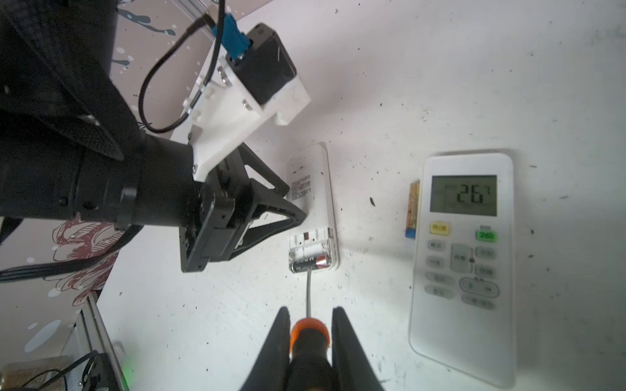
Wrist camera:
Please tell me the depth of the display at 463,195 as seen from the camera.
Somewhere near 15.3 centimeters.
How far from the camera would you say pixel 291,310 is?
The camera is 21.5 centimeters from pixel 291,310.
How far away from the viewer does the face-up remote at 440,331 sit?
Approximately 13.6 centimeters.
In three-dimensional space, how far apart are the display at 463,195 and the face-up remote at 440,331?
8.4 centimeters
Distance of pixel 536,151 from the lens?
That's 15.0 centimeters.
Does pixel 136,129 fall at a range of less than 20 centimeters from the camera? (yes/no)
yes
